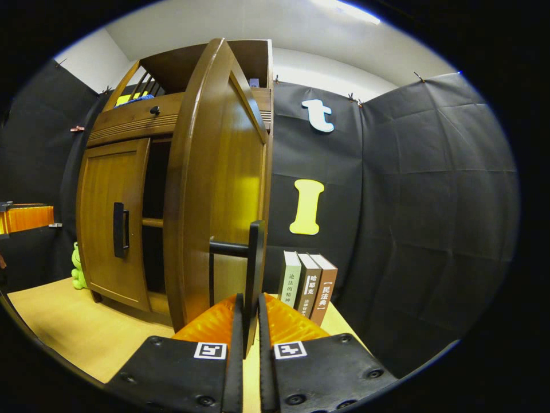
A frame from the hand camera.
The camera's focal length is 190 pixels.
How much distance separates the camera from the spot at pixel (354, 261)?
99.7 cm

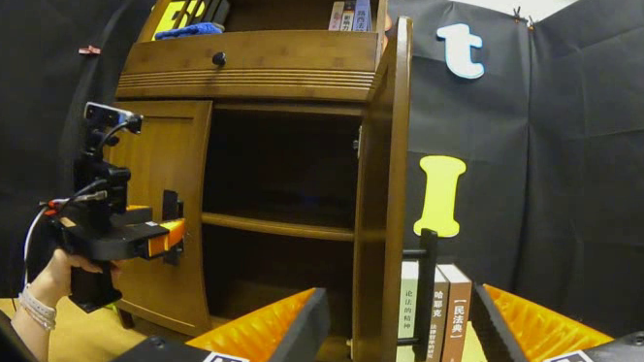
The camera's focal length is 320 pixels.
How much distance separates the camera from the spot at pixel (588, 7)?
63.0 cm

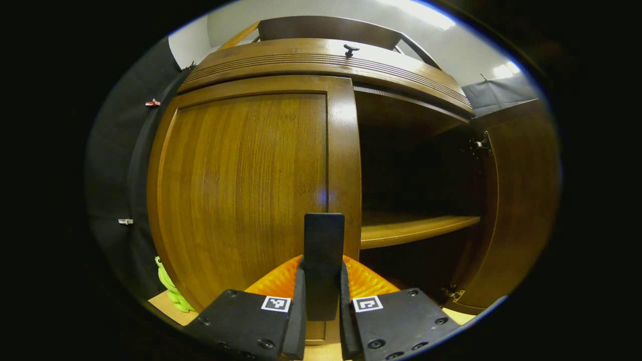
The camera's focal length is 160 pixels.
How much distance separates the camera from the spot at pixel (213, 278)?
13.0 cm

